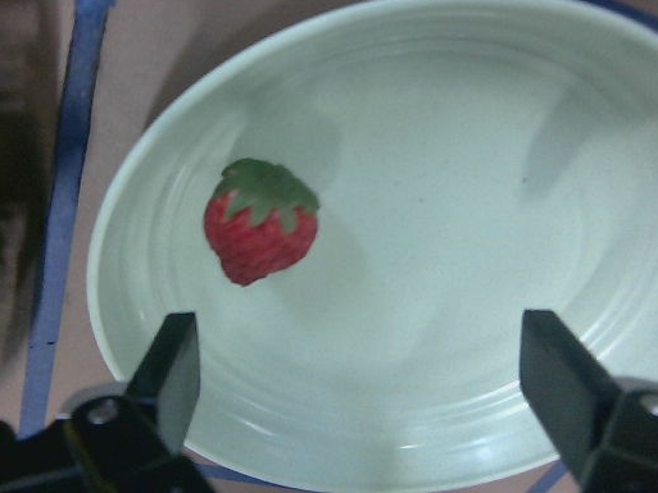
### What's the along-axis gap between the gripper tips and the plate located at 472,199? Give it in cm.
2.9 cm

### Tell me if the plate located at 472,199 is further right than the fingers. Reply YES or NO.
YES

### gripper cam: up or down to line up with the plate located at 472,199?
up

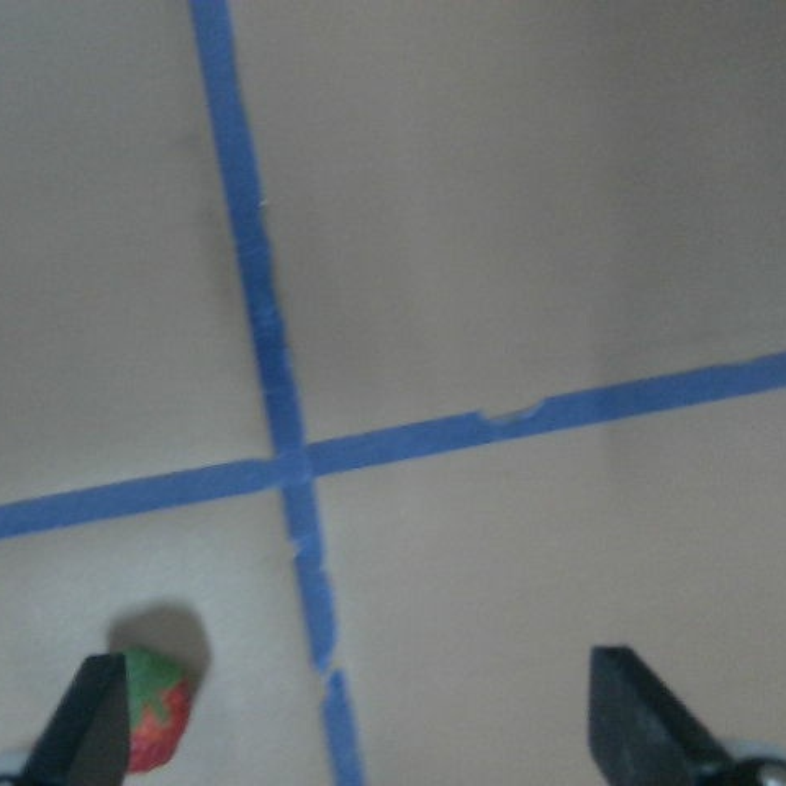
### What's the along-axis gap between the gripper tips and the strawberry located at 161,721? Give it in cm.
3.8 cm

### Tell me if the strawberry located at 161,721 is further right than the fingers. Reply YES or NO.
NO

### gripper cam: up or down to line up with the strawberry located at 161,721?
down

